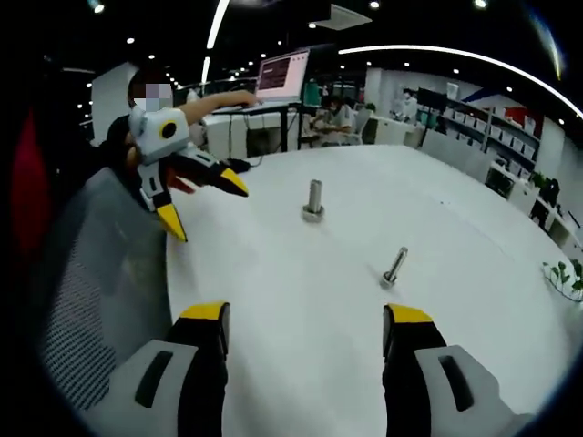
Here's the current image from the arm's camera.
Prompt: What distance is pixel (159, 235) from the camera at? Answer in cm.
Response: 26.7 centimetres

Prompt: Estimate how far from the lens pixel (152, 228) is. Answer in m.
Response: 0.276 metres

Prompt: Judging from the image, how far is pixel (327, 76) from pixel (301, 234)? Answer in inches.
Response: 218.4 inches

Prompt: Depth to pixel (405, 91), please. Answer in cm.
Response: 307.6 centimetres

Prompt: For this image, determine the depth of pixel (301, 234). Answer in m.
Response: 0.288 metres

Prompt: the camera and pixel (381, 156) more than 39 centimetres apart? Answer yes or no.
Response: Yes

